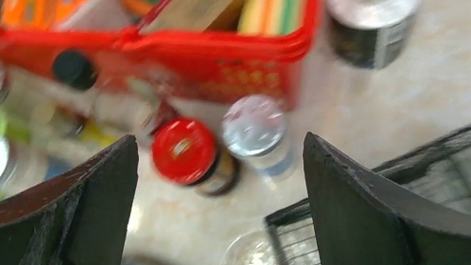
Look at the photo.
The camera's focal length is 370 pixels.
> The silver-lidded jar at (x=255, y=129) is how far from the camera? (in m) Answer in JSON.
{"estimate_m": 0.336}
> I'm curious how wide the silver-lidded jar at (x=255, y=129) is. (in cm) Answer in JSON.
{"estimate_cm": 5.8}
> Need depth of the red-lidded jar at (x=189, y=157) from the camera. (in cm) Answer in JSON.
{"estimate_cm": 35.8}
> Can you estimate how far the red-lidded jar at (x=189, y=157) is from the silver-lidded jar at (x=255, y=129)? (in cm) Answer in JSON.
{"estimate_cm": 7.1}
